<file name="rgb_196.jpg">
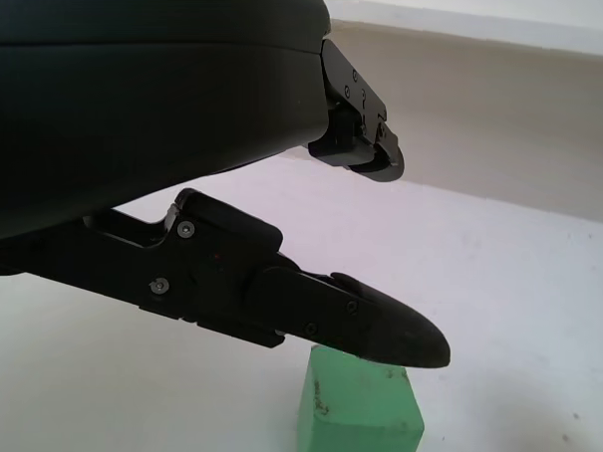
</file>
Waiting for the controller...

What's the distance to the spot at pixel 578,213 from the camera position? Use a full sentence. The z-distance from the camera to the spot at pixel 578,213 is 47.9 cm.
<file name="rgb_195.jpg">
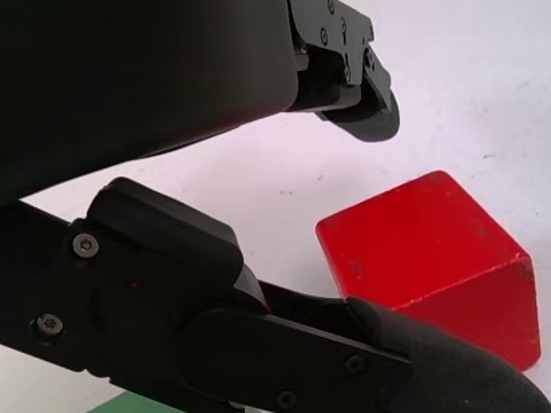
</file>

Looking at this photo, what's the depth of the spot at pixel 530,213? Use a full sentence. From the lens, the spot at pixel 530,213 is about 21.0 cm away.
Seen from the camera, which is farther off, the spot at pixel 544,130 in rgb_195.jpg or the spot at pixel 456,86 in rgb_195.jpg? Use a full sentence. Comparing how far the spot at pixel 544,130 in rgb_195.jpg and the spot at pixel 456,86 in rgb_195.jpg are from the camera, the farther is the spot at pixel 456,86 in rgb_195.jpg.
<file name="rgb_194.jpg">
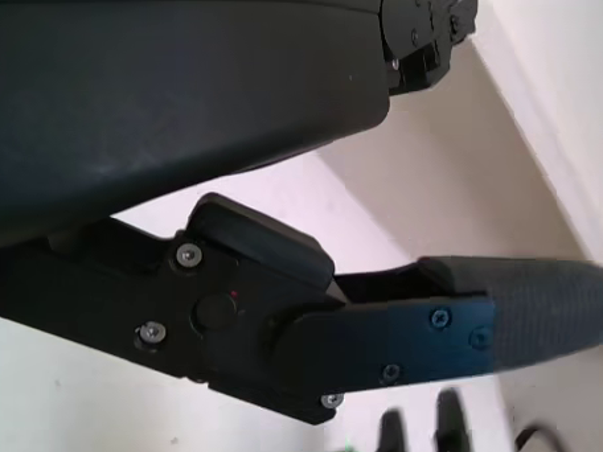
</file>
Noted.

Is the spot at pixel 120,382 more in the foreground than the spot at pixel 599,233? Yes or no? Yes
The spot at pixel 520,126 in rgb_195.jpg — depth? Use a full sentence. By my estimate, the spot at pixel 520,126 in rgb_195.jpg is 24.1 cm from the camera.
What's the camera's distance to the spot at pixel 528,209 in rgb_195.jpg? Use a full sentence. The spot at pixel 528,209 in rgb_195.jpg appears at a camera distance of 21.1 cm.
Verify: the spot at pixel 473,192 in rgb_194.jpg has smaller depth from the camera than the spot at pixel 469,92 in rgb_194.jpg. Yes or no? No
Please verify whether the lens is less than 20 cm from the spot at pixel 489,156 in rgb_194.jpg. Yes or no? No
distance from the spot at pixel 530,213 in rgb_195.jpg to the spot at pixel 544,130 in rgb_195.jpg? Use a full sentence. Measured point to point, the spot at pixel 530,213 in rgb_195.jpg and the spot at pixel 544,130 in rgb_195.jpg are 4.7 cm apart.
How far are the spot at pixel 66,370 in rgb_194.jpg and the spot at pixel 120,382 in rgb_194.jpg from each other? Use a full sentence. The spot at pixel 66,370 in rgb_194.jpg and the spot at pixel 120,382 in rgb_194.jpg are 3.1 cm apart.
